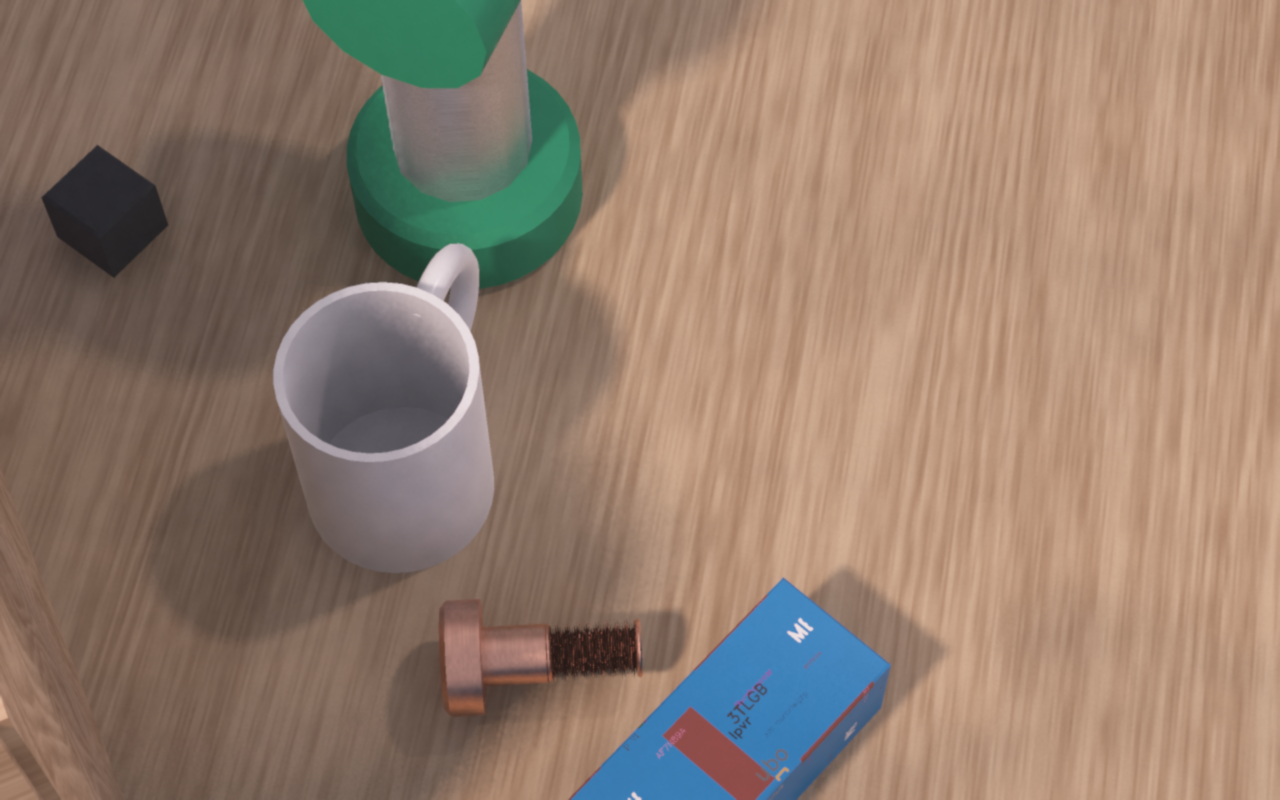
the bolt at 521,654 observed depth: 0.777 m
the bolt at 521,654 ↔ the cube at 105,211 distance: 0.228 m
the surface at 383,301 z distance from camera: 0.783 m
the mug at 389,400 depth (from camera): 0.842 m
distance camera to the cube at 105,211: 0.857 m
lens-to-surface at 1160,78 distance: 0.918 m
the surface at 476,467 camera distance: 0.793 m
